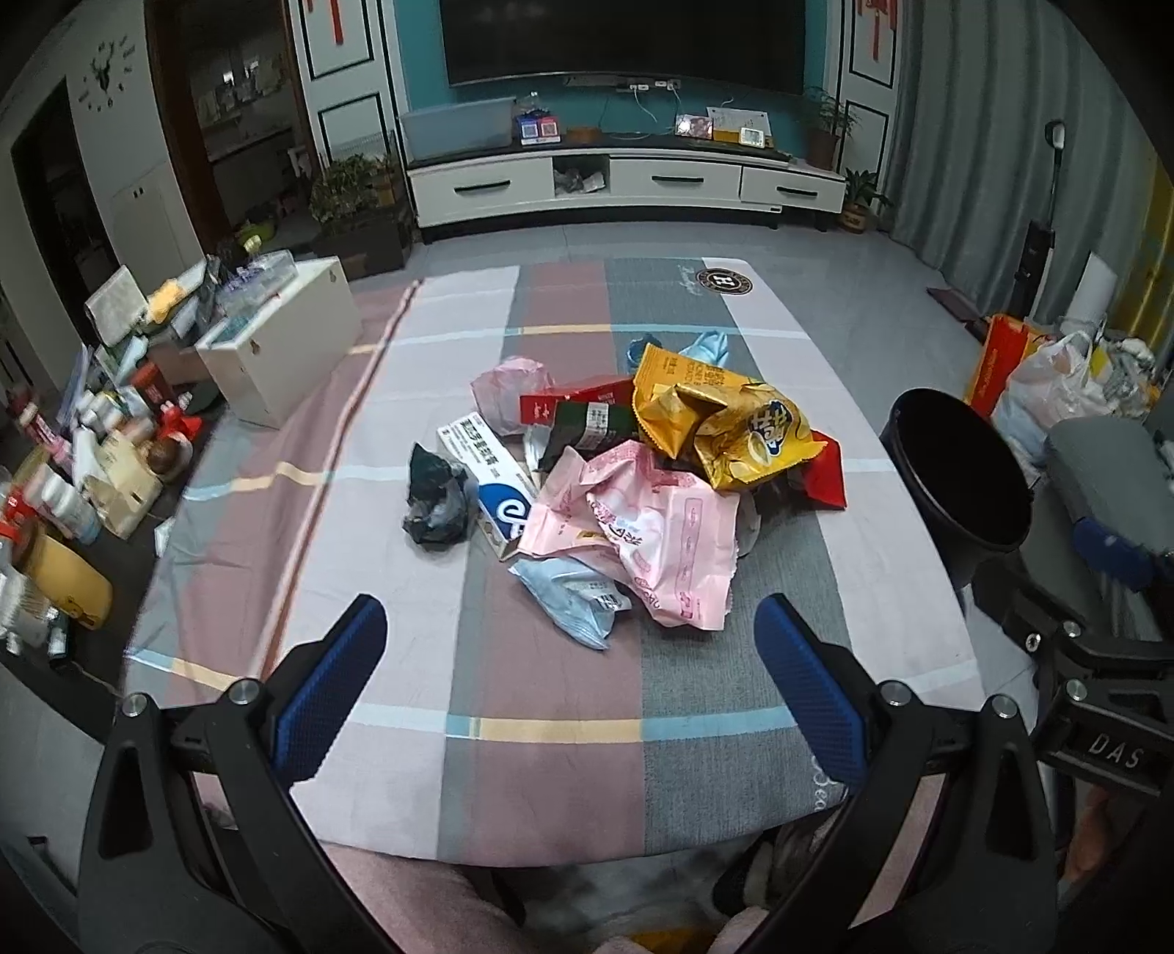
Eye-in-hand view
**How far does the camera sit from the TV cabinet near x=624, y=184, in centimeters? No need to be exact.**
166

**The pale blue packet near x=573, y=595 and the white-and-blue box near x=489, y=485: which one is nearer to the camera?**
pale blue packet

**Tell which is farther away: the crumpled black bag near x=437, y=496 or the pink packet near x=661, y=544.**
crumpled black bag

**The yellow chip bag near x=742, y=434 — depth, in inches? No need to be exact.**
10

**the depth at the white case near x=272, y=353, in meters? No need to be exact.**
0.39

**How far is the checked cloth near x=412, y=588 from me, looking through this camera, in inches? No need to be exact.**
12

